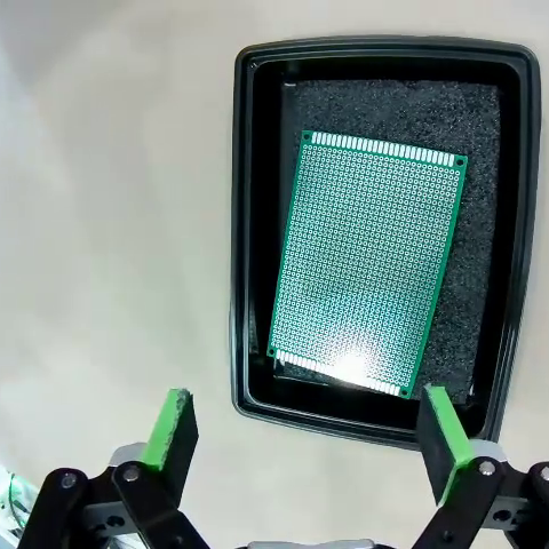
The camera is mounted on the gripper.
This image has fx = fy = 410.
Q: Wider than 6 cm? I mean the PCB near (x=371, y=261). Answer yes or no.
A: yes
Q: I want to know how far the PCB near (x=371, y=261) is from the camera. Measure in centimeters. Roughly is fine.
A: 20 cm
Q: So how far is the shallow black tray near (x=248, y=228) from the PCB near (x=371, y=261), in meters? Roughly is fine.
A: 0.06 m
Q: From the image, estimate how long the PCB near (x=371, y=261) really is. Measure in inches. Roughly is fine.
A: 5 in
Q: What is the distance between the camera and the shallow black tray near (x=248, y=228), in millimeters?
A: 195 mm
